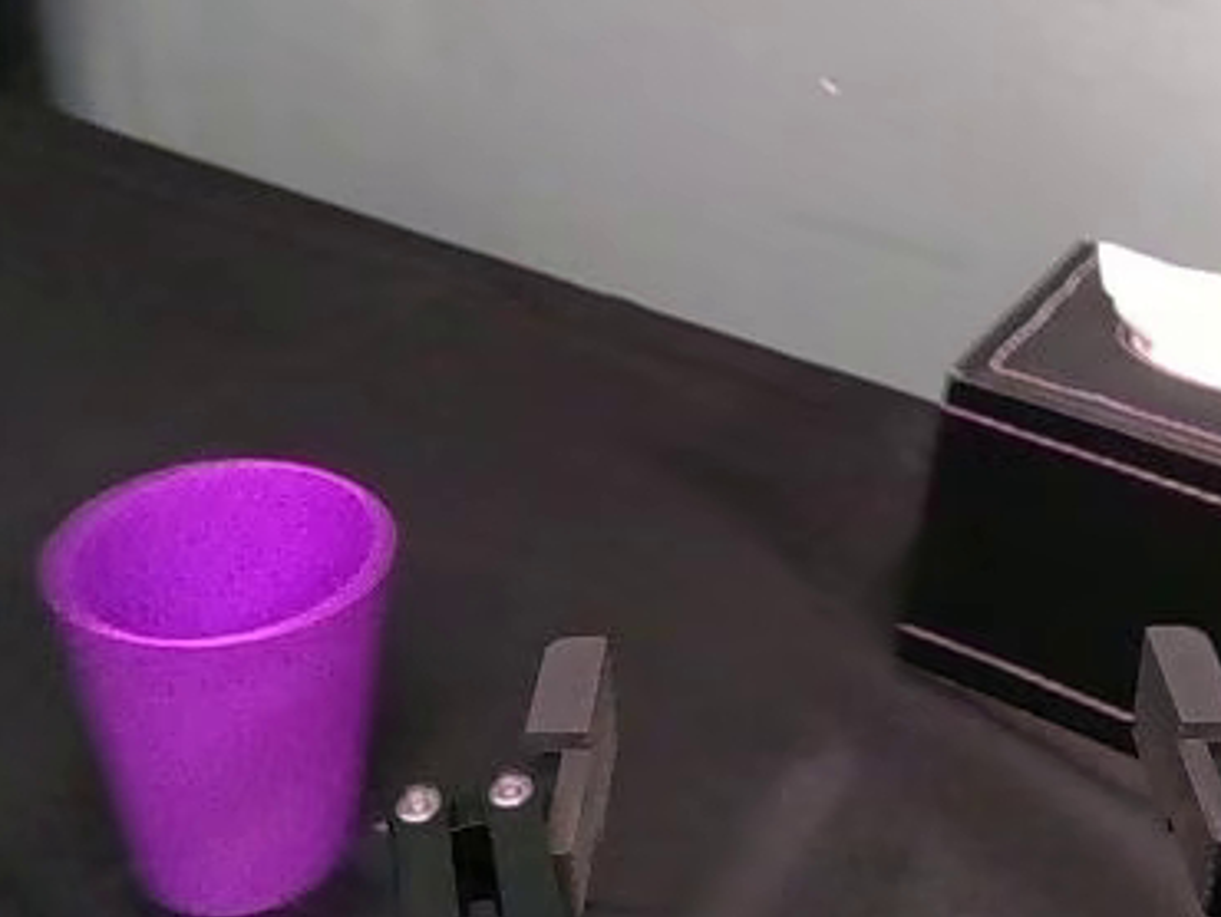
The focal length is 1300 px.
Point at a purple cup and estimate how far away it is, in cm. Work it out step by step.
Location: (212, 588)
Endpoints: (186, 465), (323, 875)
Size in pixels = √((323 - 186)² + (875 - 465)²) = 432 px
Real size ≈ 9.5 cm
Distance from the camera = focal length · real size / size in pixels = 1300 · 9.5 / 432 = 28.6 cm
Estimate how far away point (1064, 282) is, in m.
0.412
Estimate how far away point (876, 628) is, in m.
0.391
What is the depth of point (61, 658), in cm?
34.2
